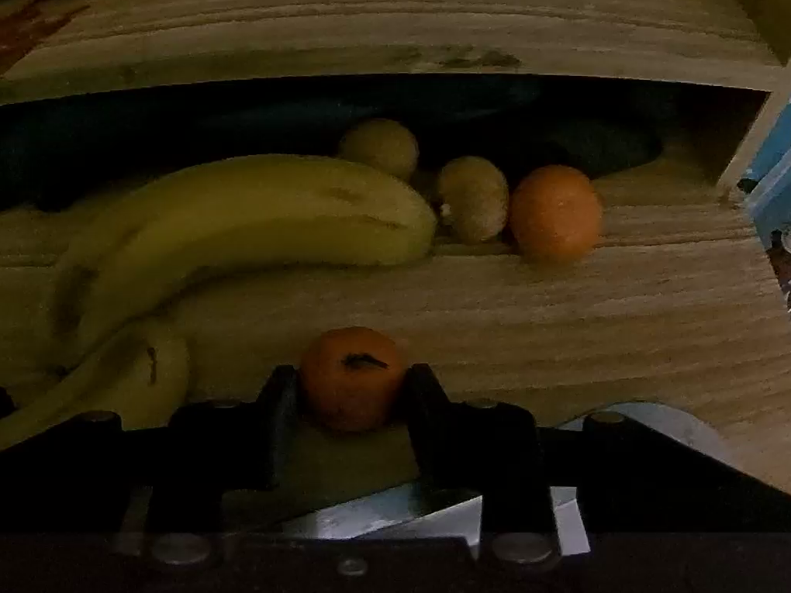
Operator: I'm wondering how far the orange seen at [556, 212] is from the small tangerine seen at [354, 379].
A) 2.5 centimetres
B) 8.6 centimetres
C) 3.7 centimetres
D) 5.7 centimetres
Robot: B
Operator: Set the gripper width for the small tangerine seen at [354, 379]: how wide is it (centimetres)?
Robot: 2.5 centimetres
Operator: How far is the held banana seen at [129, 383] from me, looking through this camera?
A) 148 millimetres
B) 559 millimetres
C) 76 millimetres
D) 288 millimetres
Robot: A
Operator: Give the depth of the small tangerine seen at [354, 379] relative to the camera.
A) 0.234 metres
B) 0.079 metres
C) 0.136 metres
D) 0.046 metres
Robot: C
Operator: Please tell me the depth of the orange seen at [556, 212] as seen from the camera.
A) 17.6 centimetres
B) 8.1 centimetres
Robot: A
